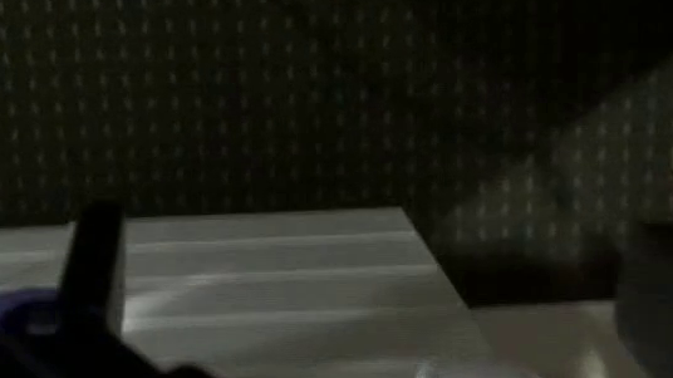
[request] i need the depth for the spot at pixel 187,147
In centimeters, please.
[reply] The spot at pixel 187,147 appears at a camera distance of 102.5 centimeters.
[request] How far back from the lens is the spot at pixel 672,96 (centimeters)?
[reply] From the viewpoint of this photo, the spot at pixel 672,96 is 106.2 centimeters away.
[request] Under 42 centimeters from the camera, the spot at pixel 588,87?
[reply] No
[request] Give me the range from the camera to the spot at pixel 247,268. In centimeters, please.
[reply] In this image, the depth of the spot at pixel 247,268 is roughly 76.9 centimeters.
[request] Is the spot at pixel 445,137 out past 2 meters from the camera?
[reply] No
